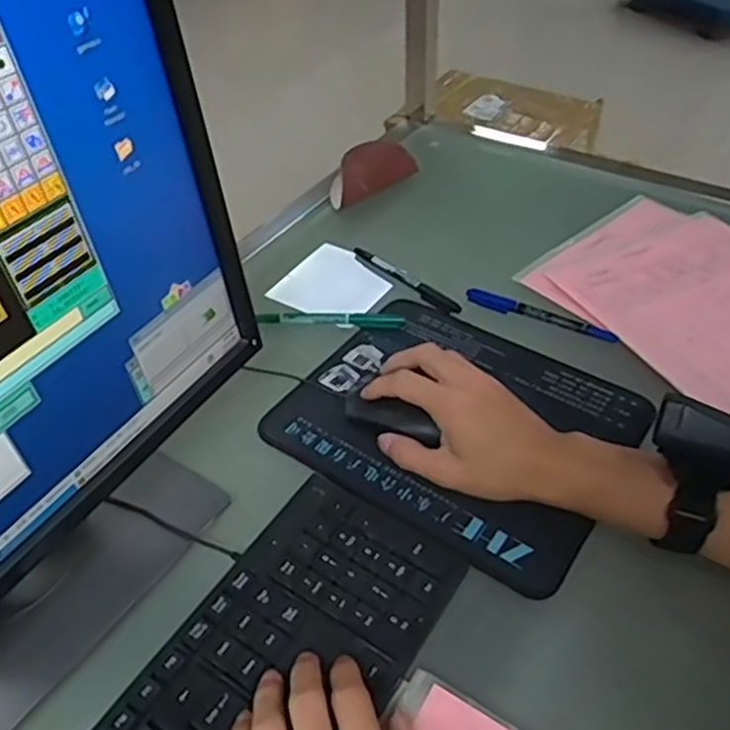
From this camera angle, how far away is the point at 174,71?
388 mm

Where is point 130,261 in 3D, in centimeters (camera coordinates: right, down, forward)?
(-13.3, -5.8, 40.2)

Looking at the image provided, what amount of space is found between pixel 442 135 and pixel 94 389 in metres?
0.662

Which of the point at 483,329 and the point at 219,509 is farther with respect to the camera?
the point at 483,329

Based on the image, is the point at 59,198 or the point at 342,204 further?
the point at 342,204

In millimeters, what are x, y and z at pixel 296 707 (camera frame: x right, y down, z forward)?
(-34, 171, 354)

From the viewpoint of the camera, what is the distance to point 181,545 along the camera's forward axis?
484 mm

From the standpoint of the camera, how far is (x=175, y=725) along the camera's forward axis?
15.15 inches

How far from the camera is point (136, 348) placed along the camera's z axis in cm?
42.4

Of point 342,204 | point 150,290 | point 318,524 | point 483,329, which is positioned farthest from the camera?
point 342,204

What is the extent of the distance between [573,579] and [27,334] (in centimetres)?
35.7

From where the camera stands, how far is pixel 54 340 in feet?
1.231

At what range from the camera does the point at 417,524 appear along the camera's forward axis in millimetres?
484

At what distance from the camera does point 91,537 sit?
49.0 cm

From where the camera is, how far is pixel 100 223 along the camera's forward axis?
37.5 centimetres

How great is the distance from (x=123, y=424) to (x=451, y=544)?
0.745 feet

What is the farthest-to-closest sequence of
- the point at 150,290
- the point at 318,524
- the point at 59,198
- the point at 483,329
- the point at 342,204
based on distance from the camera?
the point at 342,204 → the point at 483,329 → the point at 318,524 → the point at 150,290 → the point at 59,198

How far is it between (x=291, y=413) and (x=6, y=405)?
0.249 m

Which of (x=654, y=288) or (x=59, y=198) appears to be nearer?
(x=59, y=198)

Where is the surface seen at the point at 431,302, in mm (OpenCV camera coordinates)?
(64, -60, 677)

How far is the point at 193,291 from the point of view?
45.3 centimetres

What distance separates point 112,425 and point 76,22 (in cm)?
21.8

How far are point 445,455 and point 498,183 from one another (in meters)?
0.478
